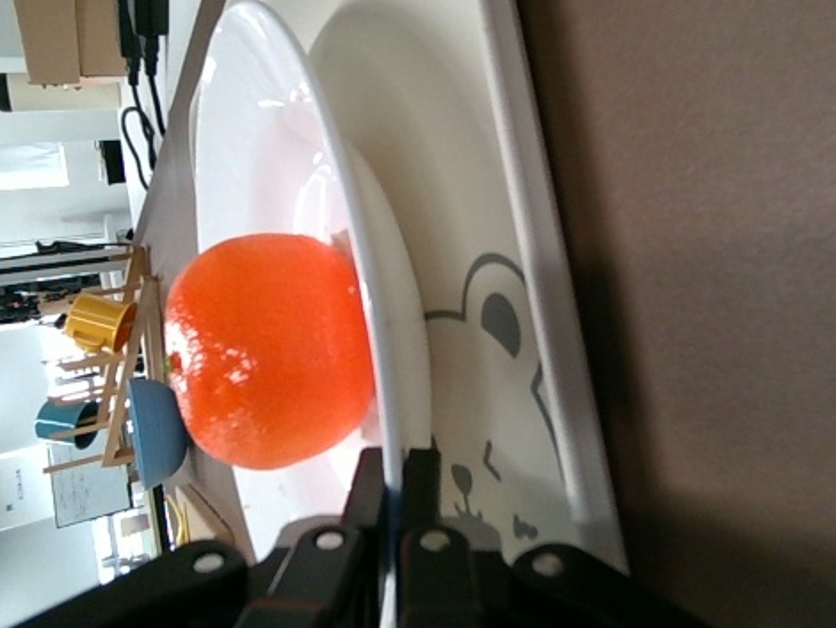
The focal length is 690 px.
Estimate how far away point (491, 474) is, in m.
0.172
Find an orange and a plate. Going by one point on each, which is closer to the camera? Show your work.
Orange: pixel (264, 322), depth ≈ 19.6 cm
Plate: pixel (276, 171), depth ≈ 26.4 cm
Compare the depths: 19.6 < 26.4
Closer to the camera: orange
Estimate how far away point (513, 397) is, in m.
0.160
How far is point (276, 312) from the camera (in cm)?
19.8
